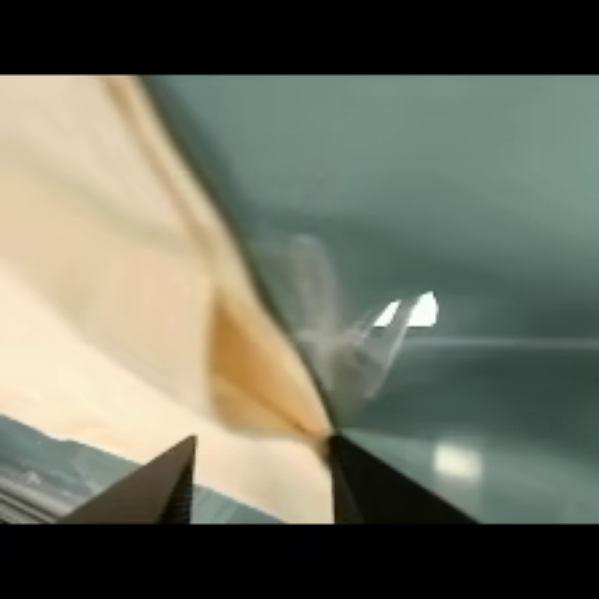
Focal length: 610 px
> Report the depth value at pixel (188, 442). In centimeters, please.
It's 19 cm away.
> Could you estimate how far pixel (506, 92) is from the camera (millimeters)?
Looks like 94 mm.
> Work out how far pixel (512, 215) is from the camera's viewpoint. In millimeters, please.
Around 107 mm.
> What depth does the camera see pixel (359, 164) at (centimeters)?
Somewhere near 12 cm.
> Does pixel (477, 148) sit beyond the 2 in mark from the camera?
yes
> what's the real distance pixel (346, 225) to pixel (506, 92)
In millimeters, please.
My estimate is 42 mm.
